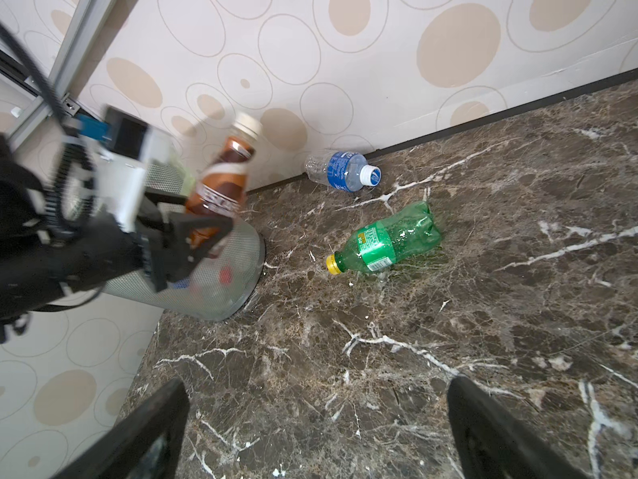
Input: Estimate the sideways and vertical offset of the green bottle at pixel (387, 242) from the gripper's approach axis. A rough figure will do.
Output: 9 cm right, 7 cm down
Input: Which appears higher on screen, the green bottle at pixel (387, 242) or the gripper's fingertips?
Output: the green bottle at pixel (387, 242)
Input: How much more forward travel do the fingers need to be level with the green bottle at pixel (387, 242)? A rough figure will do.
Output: 25 cm
